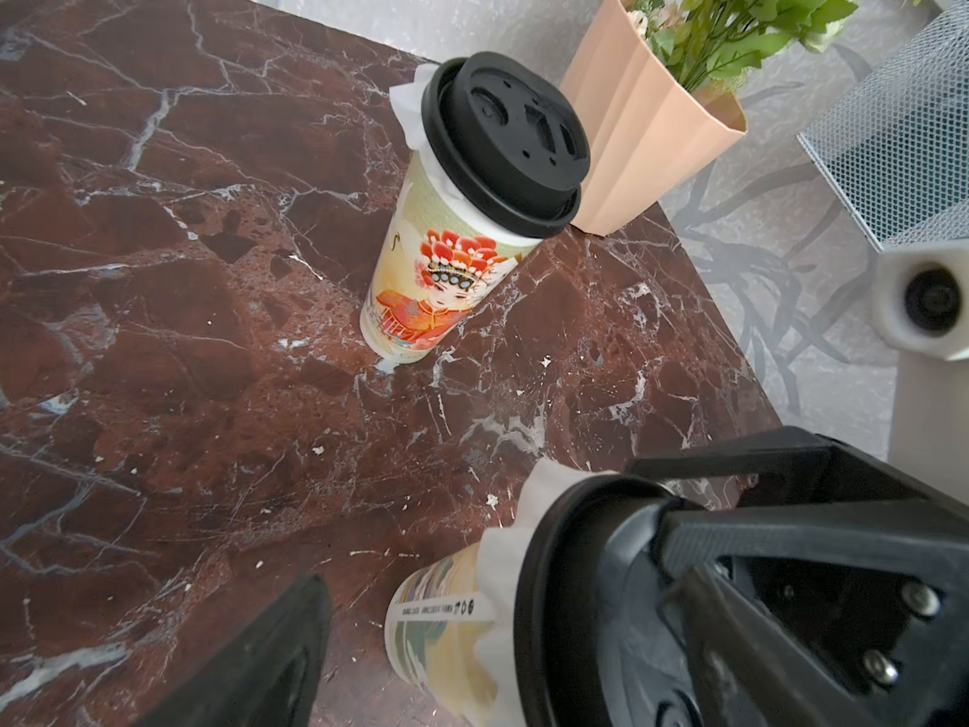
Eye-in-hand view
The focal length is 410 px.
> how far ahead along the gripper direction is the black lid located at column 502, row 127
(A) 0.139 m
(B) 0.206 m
A
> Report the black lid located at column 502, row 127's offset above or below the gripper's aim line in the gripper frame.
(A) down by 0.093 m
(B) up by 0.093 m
B
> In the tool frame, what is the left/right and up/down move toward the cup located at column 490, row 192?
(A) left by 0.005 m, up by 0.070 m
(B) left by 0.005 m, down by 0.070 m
A
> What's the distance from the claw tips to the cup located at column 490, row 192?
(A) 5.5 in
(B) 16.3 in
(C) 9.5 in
A
